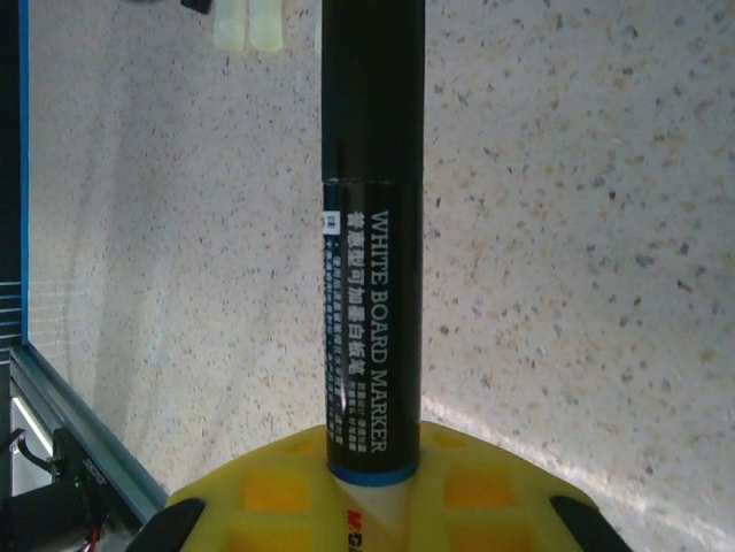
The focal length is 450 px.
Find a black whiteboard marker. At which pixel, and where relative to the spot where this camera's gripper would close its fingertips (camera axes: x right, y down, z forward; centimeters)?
[370,345], offset (-0.1, -2.5, -2.7)

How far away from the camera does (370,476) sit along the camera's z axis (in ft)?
0.224

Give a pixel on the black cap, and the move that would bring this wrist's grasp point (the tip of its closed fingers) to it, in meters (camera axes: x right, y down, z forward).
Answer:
(370, 92), offset (-0.001, -0.061, -0.031)

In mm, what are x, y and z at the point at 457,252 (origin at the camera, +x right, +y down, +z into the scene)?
(33, -10, 167)

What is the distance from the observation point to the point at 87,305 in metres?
0.418

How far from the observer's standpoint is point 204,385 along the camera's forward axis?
288 mm

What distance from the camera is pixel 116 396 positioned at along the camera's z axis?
1.261ft

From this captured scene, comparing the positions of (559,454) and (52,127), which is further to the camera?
(52,127)

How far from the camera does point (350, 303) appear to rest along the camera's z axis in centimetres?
6.5

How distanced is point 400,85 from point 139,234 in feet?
1.074

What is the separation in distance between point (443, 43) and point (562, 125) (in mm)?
57

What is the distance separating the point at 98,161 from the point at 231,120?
0.664ft

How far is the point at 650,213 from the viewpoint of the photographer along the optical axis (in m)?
0.127

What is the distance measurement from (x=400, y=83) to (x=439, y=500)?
0.058 m

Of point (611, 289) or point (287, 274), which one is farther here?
point (287, 274)

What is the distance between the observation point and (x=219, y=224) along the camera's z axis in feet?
0.876

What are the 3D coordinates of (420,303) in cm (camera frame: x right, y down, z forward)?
(0.8, 0.3, 6.9)

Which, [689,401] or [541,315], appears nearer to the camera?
[689,401]

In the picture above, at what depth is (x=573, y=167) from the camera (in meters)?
0.139
